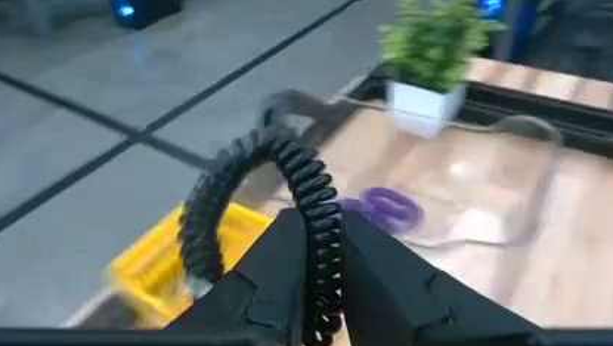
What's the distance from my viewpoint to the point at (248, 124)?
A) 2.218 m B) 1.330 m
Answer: A) 2.218 m
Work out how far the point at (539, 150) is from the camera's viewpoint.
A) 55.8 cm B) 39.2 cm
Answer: A) 55.8 cm
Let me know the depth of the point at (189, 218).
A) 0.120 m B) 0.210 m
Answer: A) 0.120 m
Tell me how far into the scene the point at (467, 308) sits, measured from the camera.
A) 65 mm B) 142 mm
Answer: A) 65 mm
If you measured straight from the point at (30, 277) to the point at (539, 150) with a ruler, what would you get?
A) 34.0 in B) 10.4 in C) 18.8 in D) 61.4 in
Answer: D) 61.4 in
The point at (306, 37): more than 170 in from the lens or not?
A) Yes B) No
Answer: B) No
